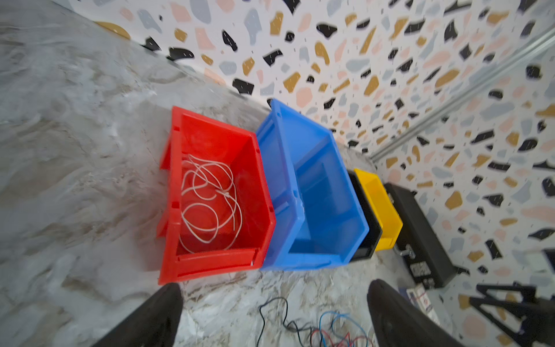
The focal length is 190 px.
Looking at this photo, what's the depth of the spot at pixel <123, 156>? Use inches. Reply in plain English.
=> About 9.8 inches from the camera.
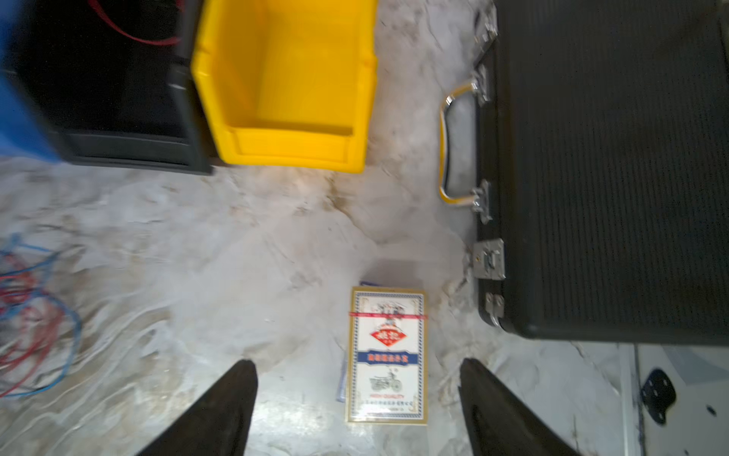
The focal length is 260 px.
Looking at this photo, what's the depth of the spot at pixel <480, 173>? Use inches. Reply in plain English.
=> About 9.2 inches from the camera.
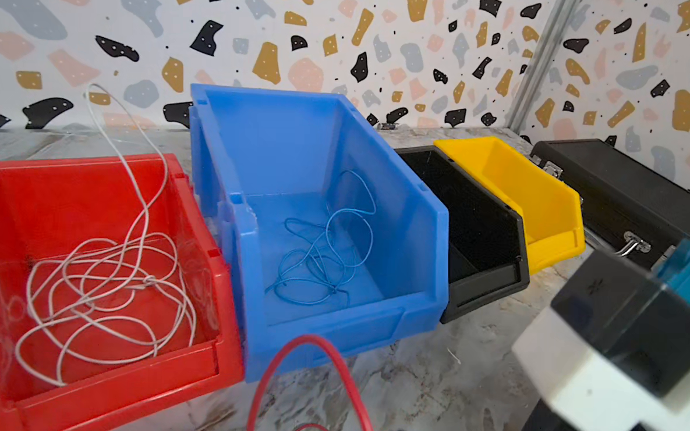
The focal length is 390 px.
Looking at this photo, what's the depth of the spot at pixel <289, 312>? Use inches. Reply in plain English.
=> About 12.9 inches from the camera.
